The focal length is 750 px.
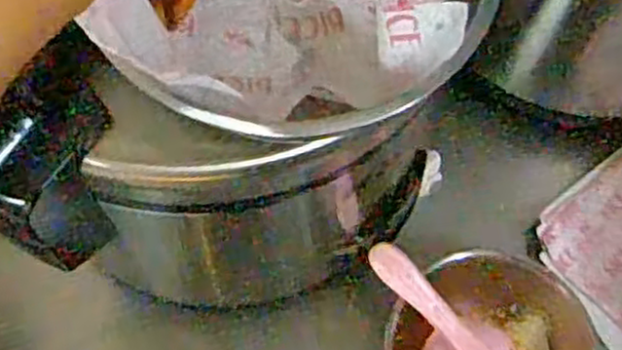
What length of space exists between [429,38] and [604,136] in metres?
0.53

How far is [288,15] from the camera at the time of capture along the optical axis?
456 mm

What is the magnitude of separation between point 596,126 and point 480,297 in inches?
9.69

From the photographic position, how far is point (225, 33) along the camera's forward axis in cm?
44.5

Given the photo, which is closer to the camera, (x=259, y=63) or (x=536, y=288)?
(x=259, y=63)

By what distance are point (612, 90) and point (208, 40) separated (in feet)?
1.70

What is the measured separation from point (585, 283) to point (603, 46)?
244 mm

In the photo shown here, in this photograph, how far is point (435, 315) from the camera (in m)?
0.67

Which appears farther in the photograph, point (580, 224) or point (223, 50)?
point (580, 224)

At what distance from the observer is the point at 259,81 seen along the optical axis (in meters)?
0.43

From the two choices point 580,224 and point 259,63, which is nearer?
point 259,63

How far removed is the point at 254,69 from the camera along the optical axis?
437mm

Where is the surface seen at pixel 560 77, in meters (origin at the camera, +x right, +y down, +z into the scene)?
(0.270, -0.105, 0.809)

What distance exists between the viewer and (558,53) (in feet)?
2.60

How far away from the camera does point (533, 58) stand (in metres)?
0.81

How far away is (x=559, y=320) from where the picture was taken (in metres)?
0.73

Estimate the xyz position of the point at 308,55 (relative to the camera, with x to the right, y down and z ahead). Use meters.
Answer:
(-0.001, -0.070, 0.443)

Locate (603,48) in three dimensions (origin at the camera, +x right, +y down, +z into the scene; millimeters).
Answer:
(301, -130, 771)

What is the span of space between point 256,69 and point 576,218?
48.4cm

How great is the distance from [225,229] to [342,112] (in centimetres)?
33.5

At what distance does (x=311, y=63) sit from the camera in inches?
17.29
